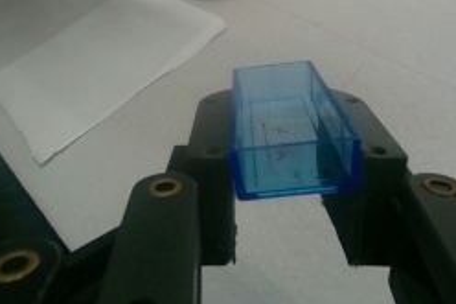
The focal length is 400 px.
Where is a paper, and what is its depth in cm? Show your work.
Position in the image: (72, 80)
Opposite edges: (16, 120), (188, 5)
Size in pixels = √((188 - 16)² + (120 - 5)²) = 207 px
True size ≈ 14.6 cm
Depth = focal length · true size / size in pixels = 400 · 14.6 / 207 = 28.2 cm
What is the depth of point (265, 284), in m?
0.176
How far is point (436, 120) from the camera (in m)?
0.211
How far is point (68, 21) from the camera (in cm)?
32.3
